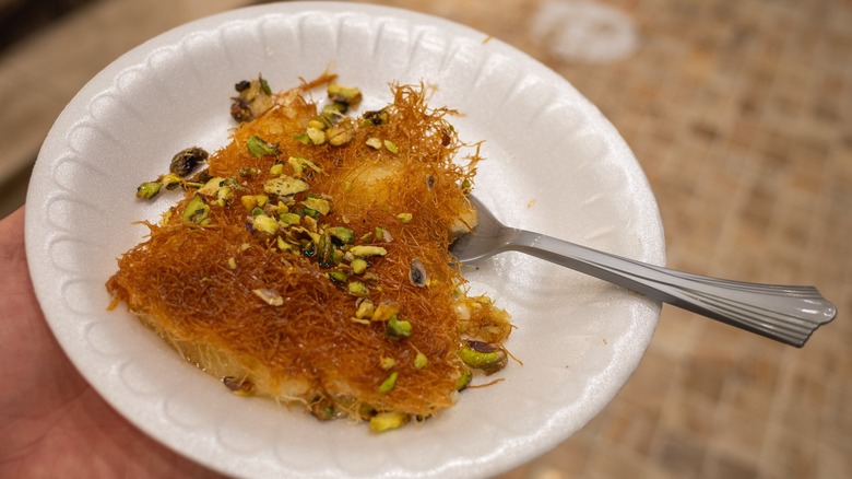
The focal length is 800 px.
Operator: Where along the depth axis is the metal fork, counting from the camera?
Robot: Around 27.7 cm.
